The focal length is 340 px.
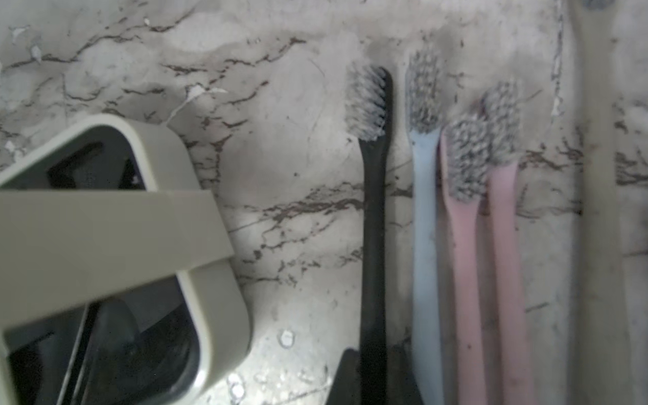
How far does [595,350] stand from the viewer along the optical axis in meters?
0.083

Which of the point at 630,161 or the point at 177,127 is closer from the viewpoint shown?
the point at 630,161

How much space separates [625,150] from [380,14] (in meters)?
0.079

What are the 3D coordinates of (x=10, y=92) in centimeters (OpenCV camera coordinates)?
(-11.8, -4.0, 14.8)

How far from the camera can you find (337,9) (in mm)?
106

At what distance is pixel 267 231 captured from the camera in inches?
4.46

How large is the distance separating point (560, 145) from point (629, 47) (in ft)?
0.103

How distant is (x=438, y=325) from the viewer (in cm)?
9.1

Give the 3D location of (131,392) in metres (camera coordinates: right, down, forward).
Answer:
(-0.050, 0.047, 0.104)

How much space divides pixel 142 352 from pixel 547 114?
0.127 meters

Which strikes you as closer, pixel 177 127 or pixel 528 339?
pixel 528 339

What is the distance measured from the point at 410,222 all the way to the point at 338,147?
31mm

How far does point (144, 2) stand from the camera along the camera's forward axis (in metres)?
0.129

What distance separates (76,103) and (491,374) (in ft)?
0.533

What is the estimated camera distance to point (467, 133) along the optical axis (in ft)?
0.284

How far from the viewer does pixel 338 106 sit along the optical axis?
4.18 inches

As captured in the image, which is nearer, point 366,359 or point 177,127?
point 366,359

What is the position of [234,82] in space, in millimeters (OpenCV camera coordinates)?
(-29, -38, 118)

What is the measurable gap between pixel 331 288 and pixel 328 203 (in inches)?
0.94

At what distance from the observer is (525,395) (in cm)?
8.8

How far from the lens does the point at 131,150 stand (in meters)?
0.103
